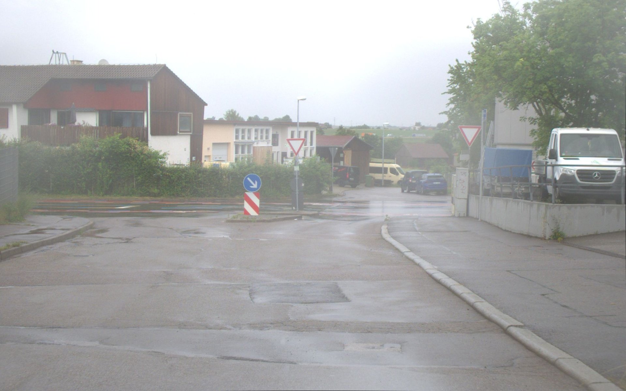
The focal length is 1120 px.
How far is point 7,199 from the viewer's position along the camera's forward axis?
30380 millimetres

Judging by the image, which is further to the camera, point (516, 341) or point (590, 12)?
point (590, 12)

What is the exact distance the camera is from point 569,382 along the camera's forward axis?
27.4ft

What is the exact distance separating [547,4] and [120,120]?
44.9 meters

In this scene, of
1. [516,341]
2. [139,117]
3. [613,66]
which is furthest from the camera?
[139,117]

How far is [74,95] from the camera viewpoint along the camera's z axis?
76.9 meters

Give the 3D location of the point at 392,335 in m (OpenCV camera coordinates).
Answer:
(0.82, 1.43, 11.19)

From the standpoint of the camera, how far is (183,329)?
11.3m

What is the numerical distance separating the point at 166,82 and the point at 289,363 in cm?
6586

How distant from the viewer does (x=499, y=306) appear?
12623 mm

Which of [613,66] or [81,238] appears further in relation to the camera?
[613,66]

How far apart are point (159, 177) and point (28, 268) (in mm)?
46946

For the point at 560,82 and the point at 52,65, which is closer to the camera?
the point at 560,82

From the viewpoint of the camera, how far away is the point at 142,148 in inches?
2572

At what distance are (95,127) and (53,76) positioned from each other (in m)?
5.48

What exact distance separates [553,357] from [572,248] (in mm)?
13131

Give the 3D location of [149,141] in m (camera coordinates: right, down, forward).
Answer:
(-9.50, -2.93, 65.84)

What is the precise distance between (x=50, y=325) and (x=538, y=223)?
15755 mm

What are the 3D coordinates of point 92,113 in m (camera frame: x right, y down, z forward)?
(-15.04, -5.35, 76.79)

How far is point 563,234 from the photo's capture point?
76.8 feet

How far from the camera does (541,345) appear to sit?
32.3ft

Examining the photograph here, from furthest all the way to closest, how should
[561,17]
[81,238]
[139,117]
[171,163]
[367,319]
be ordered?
[139,117] → [171,163] → [561,17] → [81,238] → [367,319]

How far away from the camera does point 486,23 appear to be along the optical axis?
41.5m
